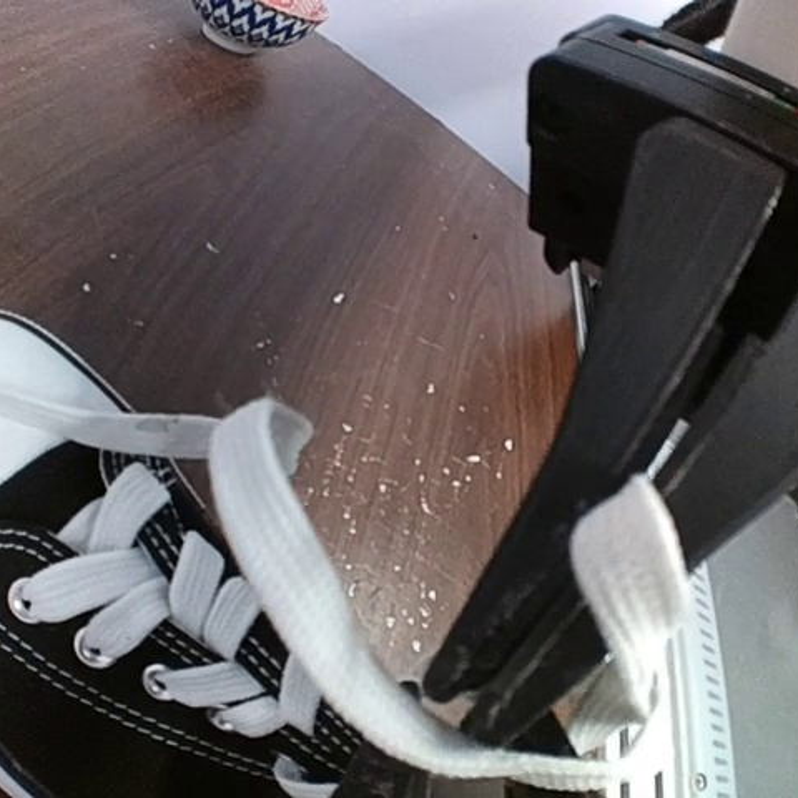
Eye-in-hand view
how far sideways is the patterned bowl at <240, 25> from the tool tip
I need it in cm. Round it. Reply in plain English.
The left-right offset of the patterned bowl at <240, 25> with respect to the end effector is 16 centimetres to the left.
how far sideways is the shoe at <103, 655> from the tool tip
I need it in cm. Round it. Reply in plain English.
The left-right offset of the shoe at <103, 655> with respect to the end effector is 7 centimetres to the left.
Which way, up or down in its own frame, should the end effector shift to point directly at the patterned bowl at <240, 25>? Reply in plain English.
In the gripper frame, pointing straight at the patterned bowl at <240, 25> requires the gripper to move up.
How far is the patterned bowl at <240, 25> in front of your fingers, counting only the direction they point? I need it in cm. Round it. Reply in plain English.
The fingertips would come level with the patterned bowl at <240, 25> after a forward move of 32 centimetres.
